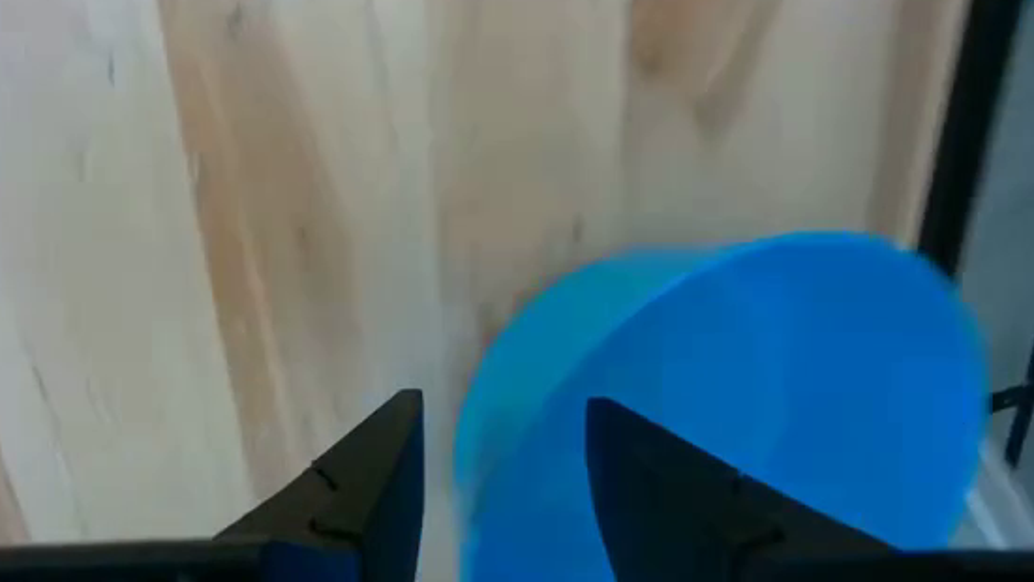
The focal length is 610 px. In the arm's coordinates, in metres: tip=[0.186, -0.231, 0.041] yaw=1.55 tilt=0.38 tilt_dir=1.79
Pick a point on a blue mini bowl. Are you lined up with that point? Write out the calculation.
Blue mini bowl: pixel (792, 387)
Spot straight below the gripper: (447, 361)
Gap right in the picture: about 0.082 m
Gap up in the picture: about -0.010 m
Picture right, in the arm's axes = (cos(yaw), sin(yaw)) = (cos(1.55), sin(1.55)) = (0.021, 1.000)
Picture up, in the arm's axes = (-sin(yaw), cos(yaw)) = (-1.000, 0.021)
Move = gap right * picture right + gap up * picture up = 0.082 * (0.021, 1.000) + (-0.010) * (-1.000, 0.021) = (0.012, 0.082) m
New position = tip + move = (0.186, -0.231) + (0.012, 0.082) = (0.198, -0.149) m
Length of the move = sqrt(0.012^2 + 0.082^2) = 0.083 m
Lined up (within 0.02 m)? 0.083 >= 0.02, so no
